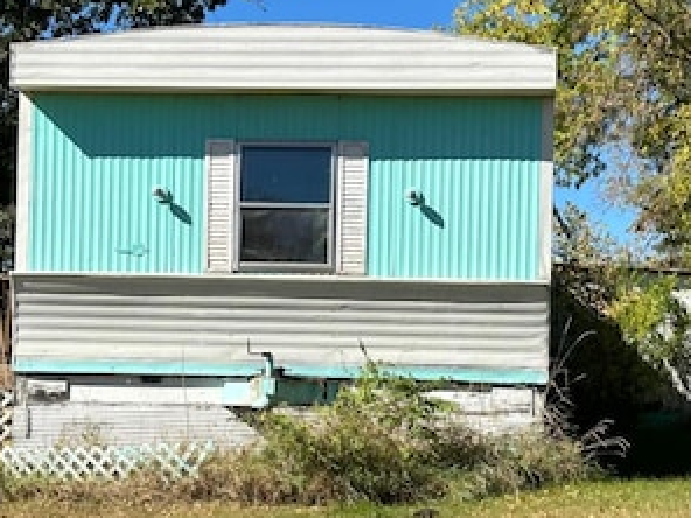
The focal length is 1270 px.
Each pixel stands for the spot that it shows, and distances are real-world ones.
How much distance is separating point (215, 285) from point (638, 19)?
43.3 feet

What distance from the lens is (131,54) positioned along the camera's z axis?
35.7 feet

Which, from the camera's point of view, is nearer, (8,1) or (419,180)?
(419,180)

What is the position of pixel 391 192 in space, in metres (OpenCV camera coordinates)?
(0.38, -0.55, 10.73)

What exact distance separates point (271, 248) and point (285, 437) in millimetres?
1848

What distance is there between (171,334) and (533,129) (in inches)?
137

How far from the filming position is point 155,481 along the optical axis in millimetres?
9954

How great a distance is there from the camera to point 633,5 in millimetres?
21411

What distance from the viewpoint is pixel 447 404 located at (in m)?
10.2

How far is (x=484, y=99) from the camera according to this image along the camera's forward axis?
10.7 meters

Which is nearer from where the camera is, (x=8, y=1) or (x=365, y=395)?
(x=365, y=395)

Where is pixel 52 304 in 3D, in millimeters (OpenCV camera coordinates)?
(-2499, 391, 10853)

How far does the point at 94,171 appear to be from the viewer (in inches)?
432

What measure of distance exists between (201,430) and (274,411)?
2.51ft

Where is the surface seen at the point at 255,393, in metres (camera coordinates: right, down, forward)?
(-0.75, 1.11, 10.51)

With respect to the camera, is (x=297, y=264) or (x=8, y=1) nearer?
(x=297, y=264)

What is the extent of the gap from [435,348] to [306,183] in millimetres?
1776

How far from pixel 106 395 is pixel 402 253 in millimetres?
2779

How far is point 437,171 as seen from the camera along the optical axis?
10740 millimetres

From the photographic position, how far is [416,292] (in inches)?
420

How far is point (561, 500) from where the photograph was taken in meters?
9.52
